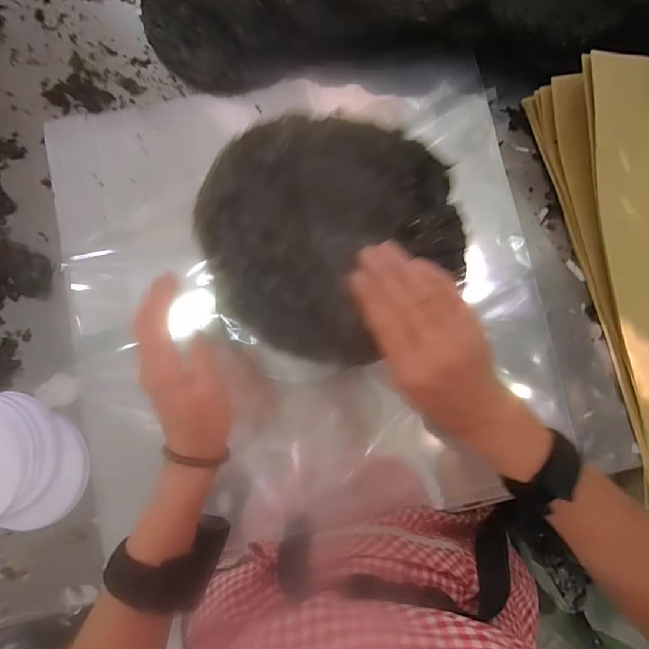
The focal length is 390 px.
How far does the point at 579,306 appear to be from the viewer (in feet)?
1.44

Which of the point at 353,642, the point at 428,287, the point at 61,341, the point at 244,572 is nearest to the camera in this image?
the point at 353,642

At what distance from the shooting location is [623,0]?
408 millimetres

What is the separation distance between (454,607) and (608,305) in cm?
34.0

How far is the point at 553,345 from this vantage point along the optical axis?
43.2 cm

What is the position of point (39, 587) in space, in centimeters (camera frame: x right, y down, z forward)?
(-29.9, 27.6, 41.4)

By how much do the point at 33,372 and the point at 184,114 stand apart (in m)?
0.33

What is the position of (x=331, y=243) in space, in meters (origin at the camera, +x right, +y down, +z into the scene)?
(0.005, -0.058, 0.279)

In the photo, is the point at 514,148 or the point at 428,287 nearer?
the point at 428,287

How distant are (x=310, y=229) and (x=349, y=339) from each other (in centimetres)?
8.3

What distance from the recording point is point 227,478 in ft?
1.54

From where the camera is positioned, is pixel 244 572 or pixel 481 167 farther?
pixel 481 167

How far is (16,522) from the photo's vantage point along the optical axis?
399mm

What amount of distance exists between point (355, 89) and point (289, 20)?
0.333ft

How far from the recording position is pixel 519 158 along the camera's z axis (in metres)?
0.46

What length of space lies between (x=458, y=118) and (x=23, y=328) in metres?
0.54

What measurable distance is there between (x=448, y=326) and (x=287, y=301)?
11.1 centimetres

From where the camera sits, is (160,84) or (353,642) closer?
(353,642)

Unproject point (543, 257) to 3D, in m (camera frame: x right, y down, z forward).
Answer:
(0.243, -0.075, 0.436)

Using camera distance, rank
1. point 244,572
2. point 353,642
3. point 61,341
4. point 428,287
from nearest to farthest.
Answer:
point 353,642, point 428,287, point 244,572, point 61,341

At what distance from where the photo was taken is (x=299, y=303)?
0.882 ft

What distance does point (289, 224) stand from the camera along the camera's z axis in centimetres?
27.8

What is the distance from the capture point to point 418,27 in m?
0.40
